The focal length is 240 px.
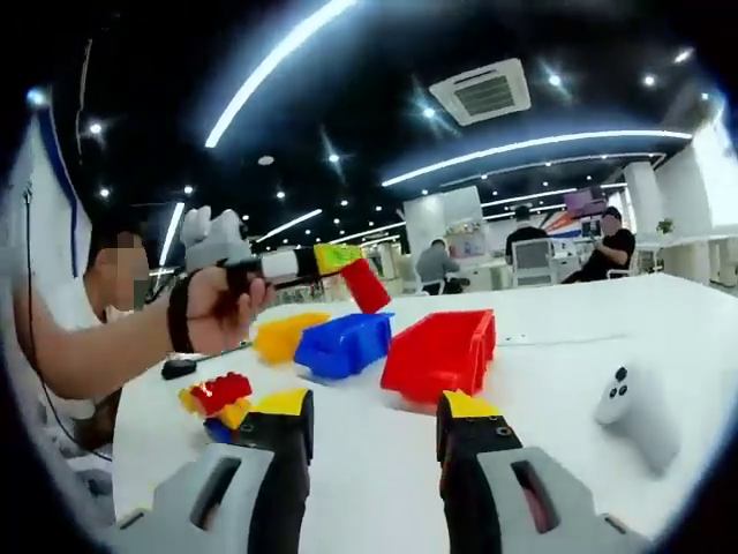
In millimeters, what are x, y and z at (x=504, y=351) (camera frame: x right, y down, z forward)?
(224, 125, 364)

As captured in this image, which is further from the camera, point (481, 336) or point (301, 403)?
point (481, 336)

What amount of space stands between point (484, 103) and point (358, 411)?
108.69 inches

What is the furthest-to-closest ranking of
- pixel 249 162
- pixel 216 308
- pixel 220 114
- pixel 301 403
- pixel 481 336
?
pixel 249 162, pixel 220 114, pixel 481 336, pixel 216 308, pixel 301 403

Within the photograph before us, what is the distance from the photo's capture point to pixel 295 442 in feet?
0.212

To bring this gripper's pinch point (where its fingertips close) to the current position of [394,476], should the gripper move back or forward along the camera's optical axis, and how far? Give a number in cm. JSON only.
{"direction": "forward", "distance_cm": 2.5}

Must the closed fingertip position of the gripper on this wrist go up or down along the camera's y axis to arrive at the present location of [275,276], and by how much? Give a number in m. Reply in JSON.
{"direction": "up", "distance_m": 0.057}

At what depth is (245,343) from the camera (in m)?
0.627

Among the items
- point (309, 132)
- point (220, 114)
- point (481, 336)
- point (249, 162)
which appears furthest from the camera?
point (249, 162)

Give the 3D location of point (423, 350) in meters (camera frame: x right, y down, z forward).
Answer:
(0.075, 0.109, 0.355)

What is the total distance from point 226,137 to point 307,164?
134.6 cm

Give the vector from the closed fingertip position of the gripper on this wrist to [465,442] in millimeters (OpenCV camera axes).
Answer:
(18, -2, -65)

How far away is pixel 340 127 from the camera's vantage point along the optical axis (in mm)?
2532

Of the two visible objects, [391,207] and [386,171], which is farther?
[391,207]

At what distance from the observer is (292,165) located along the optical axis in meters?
3.199

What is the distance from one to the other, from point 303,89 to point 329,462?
264.2 cm

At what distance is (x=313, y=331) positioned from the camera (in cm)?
44.3

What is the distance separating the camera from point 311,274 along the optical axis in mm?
218

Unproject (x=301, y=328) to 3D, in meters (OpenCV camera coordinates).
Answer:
(-0.160, 0.109, 0.512)

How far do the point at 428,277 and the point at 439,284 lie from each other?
243 millimetres

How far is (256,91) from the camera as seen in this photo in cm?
161.0

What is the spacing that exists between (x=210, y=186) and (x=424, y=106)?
10.904 feet

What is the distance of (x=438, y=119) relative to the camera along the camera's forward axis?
2487 mm

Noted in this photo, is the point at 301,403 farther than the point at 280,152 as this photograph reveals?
No

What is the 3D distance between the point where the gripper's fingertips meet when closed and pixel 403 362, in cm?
18.6

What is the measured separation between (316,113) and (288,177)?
1514 mm

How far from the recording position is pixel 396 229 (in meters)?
5.139
